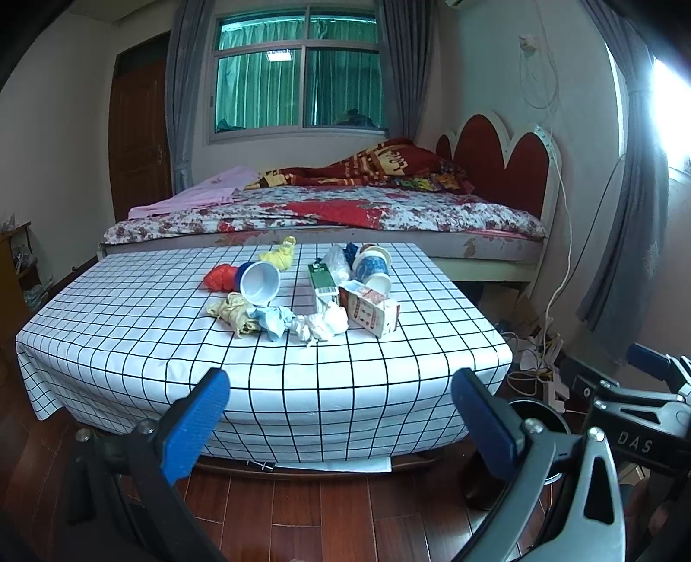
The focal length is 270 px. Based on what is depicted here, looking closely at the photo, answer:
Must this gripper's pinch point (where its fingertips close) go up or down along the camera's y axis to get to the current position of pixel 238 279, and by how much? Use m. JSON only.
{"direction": "up", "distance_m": 0.064}

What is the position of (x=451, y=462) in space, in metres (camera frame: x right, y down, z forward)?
(0.316, 0.464, 0.575)

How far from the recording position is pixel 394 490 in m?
0.52

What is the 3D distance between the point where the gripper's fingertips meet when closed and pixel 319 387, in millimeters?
212

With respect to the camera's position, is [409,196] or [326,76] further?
[326,76]

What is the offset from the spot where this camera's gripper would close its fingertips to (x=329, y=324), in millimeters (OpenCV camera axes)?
(-11, 8, 249)

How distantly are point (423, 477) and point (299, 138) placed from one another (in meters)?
2.31

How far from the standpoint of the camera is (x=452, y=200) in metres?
1.23

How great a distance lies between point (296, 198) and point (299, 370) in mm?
862

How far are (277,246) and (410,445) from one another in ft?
2.07

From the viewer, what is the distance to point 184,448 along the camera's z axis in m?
0.07

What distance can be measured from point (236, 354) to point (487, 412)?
347 mm

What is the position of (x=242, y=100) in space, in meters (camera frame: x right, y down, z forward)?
(-0.836, -1.722, 1.768)

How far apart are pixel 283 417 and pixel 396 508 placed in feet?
1.43

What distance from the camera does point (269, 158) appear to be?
1960 millimetres

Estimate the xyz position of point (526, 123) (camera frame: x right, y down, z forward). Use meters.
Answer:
(0.974, -0.881, 0.877)

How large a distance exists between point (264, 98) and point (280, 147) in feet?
1.71

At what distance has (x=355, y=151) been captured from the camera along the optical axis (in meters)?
2.00

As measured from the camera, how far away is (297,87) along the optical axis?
1.75 m

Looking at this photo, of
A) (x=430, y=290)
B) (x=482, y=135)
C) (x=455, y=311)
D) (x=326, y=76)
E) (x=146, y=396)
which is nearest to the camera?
(x=146, y=396)

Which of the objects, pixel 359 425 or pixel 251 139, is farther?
pixel 251 139

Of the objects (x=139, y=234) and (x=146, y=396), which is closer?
(x=146, y=396)

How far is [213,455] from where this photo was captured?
429mm

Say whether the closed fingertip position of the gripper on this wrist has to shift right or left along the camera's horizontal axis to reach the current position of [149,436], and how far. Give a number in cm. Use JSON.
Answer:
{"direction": "left", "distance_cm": 6.3}

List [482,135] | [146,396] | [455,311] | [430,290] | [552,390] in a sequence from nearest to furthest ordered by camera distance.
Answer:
1. [146,396]
2. [455,311]
3. [430,290]
4. [552,390]
5. [482,135]

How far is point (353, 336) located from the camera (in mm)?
399

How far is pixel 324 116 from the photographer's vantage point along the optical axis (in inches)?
76.36
